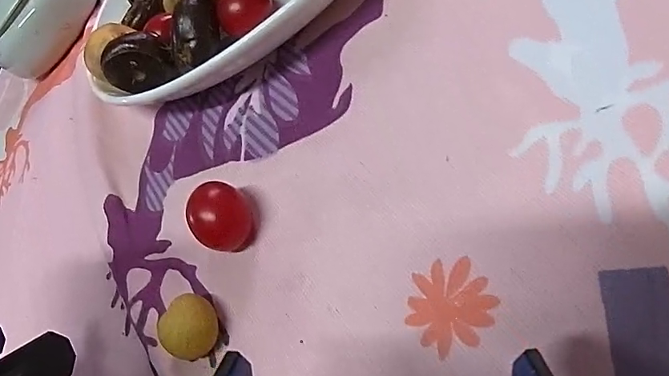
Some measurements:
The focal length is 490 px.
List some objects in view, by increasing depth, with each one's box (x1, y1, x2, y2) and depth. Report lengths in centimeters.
yellow round fruit: [156, 293, 220, 361], 18.5 cm
red cherry tomato: [185, 181, 254, 252], 19.6 cm
dark brown mushroom: [101, 32, 180, 94], 23.4 cm
yellow round fruit: [83, 23, 134, 80], 25.0 cm

